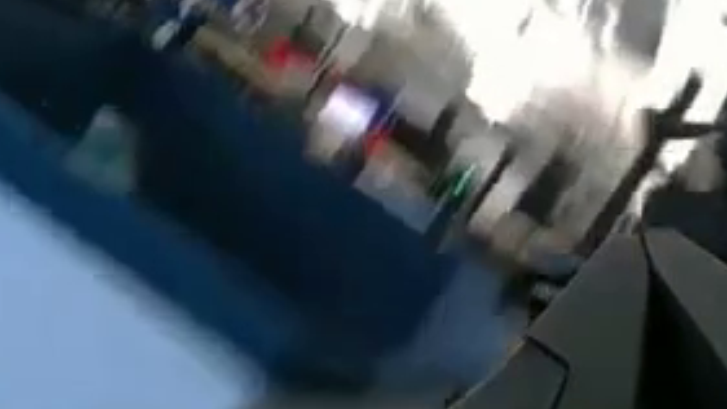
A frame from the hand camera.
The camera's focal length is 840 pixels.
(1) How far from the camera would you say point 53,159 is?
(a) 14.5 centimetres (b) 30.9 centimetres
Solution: a
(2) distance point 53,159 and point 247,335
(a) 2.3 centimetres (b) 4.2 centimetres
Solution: b
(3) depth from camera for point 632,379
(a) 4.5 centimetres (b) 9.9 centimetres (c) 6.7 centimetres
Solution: c
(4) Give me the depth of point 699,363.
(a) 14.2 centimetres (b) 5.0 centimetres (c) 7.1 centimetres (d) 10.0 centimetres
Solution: c
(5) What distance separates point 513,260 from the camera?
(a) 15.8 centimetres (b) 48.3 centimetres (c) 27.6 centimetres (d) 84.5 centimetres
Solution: b
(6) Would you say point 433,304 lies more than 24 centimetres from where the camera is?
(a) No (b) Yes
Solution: b
